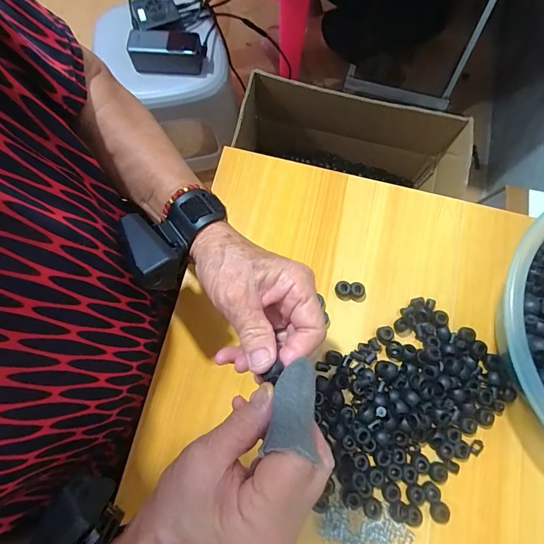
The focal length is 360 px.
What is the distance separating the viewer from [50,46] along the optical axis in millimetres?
266

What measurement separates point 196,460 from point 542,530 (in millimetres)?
367

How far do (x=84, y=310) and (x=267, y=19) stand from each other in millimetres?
875

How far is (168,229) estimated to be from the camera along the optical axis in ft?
0.99

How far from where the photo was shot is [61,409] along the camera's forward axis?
0.27 m

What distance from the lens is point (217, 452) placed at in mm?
212

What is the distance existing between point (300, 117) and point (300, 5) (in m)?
0.23

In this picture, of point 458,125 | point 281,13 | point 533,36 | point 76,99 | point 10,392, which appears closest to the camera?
point 10,392

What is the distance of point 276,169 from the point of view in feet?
1.45

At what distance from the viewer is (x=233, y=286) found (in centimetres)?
25.7

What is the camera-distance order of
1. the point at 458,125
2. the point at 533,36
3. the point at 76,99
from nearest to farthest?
the point at 76,99 → the point at 458,125 → the point at 533,36

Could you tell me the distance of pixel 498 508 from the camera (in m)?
0.36

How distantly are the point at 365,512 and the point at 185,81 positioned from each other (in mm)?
768

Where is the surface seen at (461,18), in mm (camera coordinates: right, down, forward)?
(567, -760, 1082)

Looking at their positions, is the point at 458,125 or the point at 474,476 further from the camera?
the point at 458,125

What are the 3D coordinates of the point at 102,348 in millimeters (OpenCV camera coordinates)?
(-140, 63, 298)

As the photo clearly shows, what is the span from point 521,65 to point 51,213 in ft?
4.14

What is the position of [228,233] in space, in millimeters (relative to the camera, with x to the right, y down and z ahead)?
(-35, -31, 287)

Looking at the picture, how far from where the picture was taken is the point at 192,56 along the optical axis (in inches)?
27.31

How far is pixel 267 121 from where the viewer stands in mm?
877

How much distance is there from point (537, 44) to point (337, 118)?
607 millimetres

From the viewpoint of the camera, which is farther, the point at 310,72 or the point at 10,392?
the point at 310,72

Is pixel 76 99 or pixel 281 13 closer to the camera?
pixel 76 99
